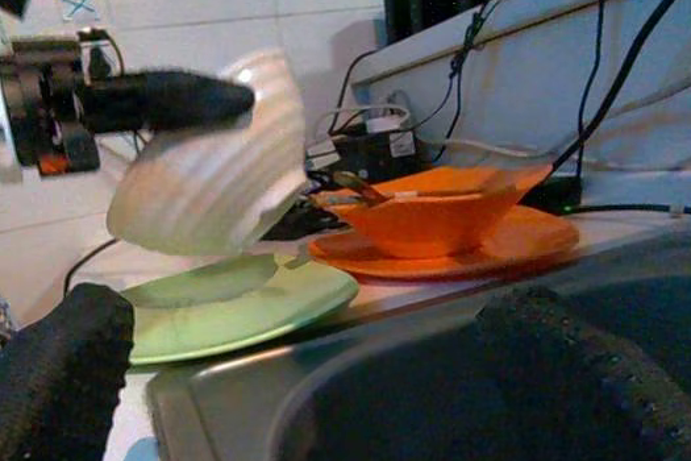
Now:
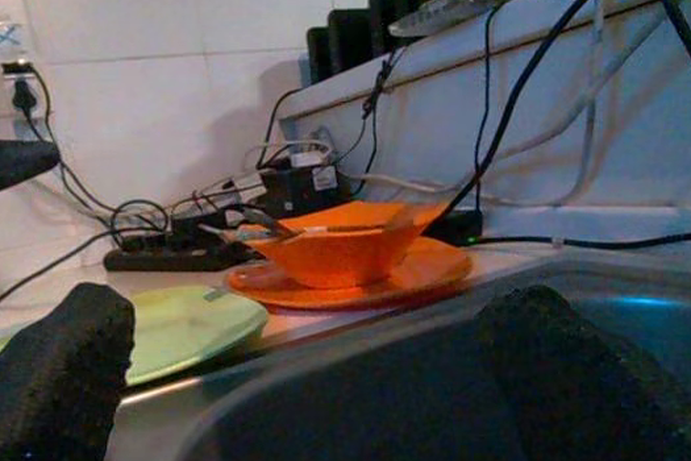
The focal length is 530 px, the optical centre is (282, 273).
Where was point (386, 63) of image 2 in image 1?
[477, 16]
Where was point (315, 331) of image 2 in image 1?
[408, 302]
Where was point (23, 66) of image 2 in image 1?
[97, 33]
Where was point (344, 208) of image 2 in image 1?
[429, 174]
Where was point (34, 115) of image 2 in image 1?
hidden
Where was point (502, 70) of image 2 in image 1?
[616, 17]
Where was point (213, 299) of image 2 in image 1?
[295, 268]
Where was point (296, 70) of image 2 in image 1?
[371, 30]
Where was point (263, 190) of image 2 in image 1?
[337, 157]
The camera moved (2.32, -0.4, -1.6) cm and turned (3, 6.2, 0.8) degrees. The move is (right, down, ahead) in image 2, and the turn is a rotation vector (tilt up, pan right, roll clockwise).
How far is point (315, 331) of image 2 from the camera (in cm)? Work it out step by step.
In image 1: (408, 302)
Lens distortion: small
Without the rotation = (408, 302) rotated by (-3, -6.2, -0.8) degrees = (350, 328)
Shift in x = 350 - 315 = 35 px
Pixels from centre = 350 - 282 = 68 px
Depth = (focal length × move right - pixels from centre × move ahead) / shift = (530 × 2.32 - 68 × (-1.6)) / 35 = (1229.6 - (-108.8)) / 35 = 1338.4 / 35 = 38.2 cm
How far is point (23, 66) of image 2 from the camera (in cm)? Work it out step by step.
In image 1: (97, 33)
Lens distortion: small
Without the rotation = (97, 33) rotated by (-3, -6.2, -0.8) degrees = (32, 59)
Shift in x = 32 - 23 = 9 px, too small to triangulate
Depth ≈ 82.0 cm
